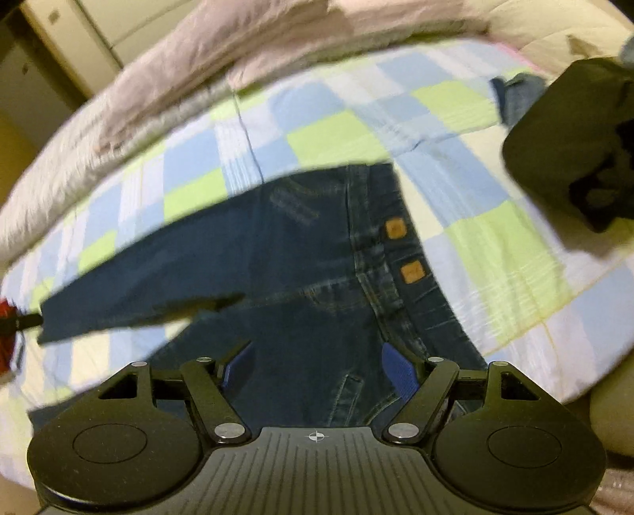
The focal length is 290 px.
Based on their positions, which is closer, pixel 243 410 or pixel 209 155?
pixel 243 410

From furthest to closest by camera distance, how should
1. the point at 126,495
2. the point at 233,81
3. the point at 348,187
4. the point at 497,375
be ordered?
the point at 233,81 → the point at 348,187 → the point at 497,375 → the point at 126,495

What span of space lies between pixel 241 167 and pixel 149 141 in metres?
0.355

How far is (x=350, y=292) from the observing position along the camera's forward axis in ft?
1.177

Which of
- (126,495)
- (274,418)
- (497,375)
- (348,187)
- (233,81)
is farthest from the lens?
(233,81)

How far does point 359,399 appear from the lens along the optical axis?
298 mm

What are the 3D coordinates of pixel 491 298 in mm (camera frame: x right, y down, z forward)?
(224, 23, 323)

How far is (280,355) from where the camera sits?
0.345 meters

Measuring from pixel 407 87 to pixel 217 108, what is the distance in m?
0.476

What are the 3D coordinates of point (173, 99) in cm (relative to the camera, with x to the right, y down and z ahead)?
(-37.0, -48.4, 62.8)

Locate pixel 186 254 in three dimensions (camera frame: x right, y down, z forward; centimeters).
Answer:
(-20.8, -4.3, 46.4)

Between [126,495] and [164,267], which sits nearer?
[126,495]

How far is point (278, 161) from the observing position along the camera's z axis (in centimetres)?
52.9

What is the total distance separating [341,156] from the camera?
0.496m

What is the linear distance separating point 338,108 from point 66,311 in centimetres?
75.3

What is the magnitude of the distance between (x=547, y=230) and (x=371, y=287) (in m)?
0.278

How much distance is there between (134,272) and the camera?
1.593 feet

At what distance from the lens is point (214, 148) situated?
59.7 centimetres

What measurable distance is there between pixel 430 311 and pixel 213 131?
2.039 feet

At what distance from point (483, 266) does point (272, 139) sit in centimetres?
46.2

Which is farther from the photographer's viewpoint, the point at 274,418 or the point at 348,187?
the point at 348,187

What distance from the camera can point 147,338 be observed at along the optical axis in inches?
16.97

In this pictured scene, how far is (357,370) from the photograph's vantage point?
31.3 cm
